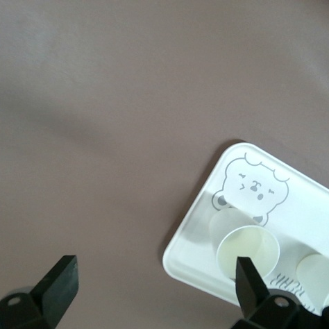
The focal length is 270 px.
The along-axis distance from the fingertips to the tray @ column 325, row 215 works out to 23.8 centimeters.
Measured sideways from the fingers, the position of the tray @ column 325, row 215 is 23.9 centimeters to the right.
